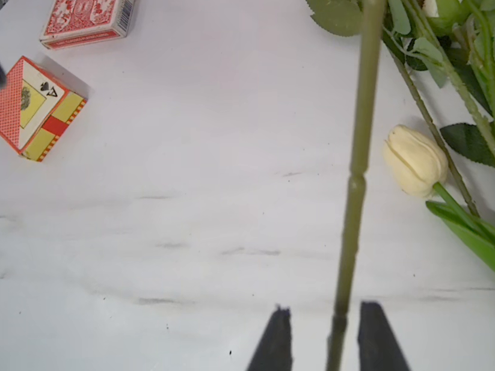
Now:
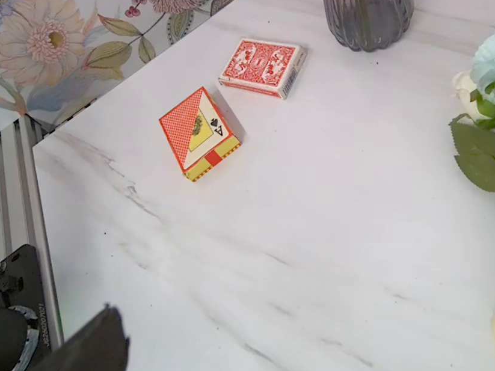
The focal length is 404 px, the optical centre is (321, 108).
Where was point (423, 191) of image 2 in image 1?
[291, 66]
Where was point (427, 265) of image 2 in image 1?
[312, 132]
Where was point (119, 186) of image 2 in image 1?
out of view
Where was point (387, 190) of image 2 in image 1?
[255, 80]
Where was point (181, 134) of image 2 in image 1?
[7, 115]
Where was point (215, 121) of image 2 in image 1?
[45, 85]
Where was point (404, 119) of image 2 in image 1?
[256, 6]
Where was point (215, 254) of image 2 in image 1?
[83, 224]
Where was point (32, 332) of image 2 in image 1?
out of view
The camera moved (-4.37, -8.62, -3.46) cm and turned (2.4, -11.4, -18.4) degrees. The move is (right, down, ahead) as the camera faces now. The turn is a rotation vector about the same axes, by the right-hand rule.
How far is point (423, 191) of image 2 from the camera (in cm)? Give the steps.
Same point in image 1: (291, 66)
Lens distortion: small, but non-square pixels can throw off triangulation
Depth ≈ 37.2 cm
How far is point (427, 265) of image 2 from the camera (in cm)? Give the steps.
Same point in image 1: (312, 132)
Lens distortion: small, but non-square pixels can throw off triangulation
Depth ≈ 33.8 cm
